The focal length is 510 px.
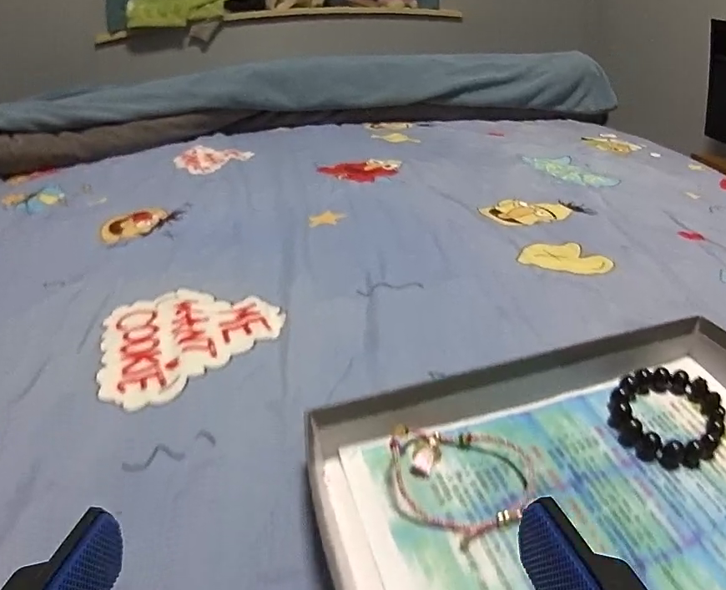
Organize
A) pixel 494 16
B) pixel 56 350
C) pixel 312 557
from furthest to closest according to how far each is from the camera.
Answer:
pixel 494 16 > pixel 56 350 > pixel 312 557

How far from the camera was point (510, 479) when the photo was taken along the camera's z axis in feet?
0.815

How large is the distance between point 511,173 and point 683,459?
587 millimetres

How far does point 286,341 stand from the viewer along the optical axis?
372mm

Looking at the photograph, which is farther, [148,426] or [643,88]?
[643,88]

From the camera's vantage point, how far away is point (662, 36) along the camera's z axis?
1.660 meters

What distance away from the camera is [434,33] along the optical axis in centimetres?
217.3

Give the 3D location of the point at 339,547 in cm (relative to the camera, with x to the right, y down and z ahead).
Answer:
(-0.9, 10.9, 20.5)

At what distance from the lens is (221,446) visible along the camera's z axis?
0.912ft

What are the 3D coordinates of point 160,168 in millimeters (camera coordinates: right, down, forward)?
(-348, -232, 837)

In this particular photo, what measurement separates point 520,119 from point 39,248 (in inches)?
42.24

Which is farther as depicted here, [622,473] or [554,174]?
[554,174]

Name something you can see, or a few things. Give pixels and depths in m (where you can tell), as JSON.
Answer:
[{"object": "black bead bracelet", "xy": [668, 419]}, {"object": "cartoon-print bedspread", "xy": [173, 485], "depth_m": 0.251}, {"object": "thin pink cord bracelet", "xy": [448, 485]}, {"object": "shallow grey tray", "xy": [498, 401], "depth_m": 0.291}, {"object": "printed sheet", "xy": [697, 543], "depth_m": 0.196}]

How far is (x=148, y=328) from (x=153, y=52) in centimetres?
199.6

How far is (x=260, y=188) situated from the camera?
2.347ft

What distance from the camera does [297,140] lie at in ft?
3.191

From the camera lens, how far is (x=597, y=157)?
2.834 feet

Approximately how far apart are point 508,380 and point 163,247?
41.1cm
